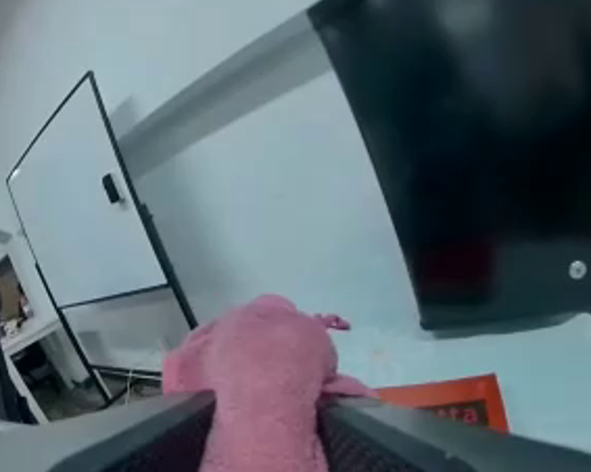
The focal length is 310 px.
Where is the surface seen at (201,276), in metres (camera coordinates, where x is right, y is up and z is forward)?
(-0.429, -0.188, 1.396)

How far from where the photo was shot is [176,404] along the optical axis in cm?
8.5

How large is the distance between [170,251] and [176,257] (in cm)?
4.4

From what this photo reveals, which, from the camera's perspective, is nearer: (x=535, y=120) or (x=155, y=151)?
(x=535, y=120)

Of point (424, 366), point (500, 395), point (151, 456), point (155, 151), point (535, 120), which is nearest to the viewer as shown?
point (151, 456)

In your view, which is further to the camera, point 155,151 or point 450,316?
point 155,151

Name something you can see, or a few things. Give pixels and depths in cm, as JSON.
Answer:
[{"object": "cloth", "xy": [259, 399], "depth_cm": 9.3}]

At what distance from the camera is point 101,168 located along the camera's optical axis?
104.0cm

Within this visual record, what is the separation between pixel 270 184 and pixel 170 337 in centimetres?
107.0

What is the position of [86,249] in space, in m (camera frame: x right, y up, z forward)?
(-0.933, -0.061, 1.236)

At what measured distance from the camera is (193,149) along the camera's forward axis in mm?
1202

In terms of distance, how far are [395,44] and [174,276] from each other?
100.3 centimetres

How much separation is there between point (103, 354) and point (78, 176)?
5.052ft

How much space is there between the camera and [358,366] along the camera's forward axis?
429 millimetres

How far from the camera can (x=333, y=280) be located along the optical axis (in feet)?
2.579

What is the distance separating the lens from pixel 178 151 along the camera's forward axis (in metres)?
1.230

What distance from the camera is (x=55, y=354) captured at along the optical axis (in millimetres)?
2141

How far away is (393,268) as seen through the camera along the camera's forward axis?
718mm
